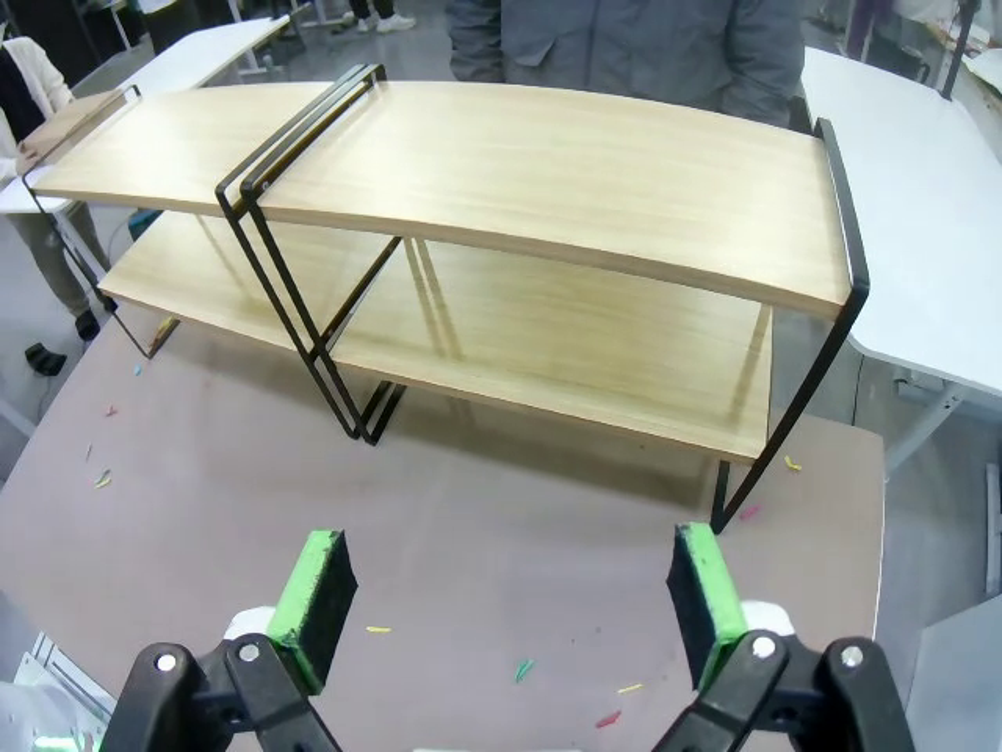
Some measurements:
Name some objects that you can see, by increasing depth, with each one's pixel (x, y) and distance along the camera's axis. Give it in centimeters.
1. white table: [926, 185]; 81.9 cm
2. white table: [201, 55]; 159.0 cm
3. white shoe: [385, 25]; 318.5 cm

